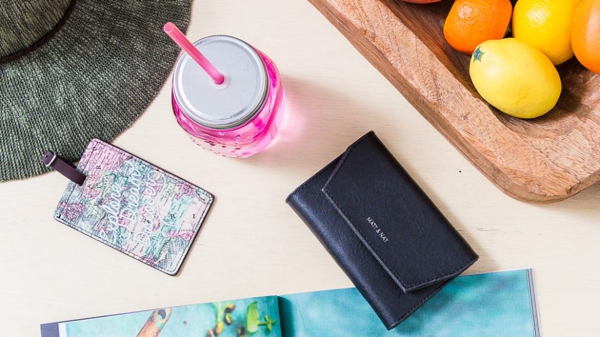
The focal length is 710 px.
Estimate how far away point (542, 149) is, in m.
0.522
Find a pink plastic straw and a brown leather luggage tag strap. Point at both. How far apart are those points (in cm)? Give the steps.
Pink plastic straw: pixel (193, 52), depth ≈ 48.0 cm
Brown leather luggage tag strap: pixel (62, 167), depth ≈ 57.4 cm
Difference across the image ≈ 14.4 cm
Depth difference = 57.4 - 48.0 = 9.4 cm
Straight-line distance = √(difference across the image² + depth difference²) = √(14.4² + 9.4²) = 17.2 cm
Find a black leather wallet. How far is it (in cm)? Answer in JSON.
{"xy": [381, 229], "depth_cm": 57.5}
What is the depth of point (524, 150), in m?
0.521
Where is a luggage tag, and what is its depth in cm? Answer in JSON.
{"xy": [130, 204], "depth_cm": 59.8}
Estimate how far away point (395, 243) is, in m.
0.575
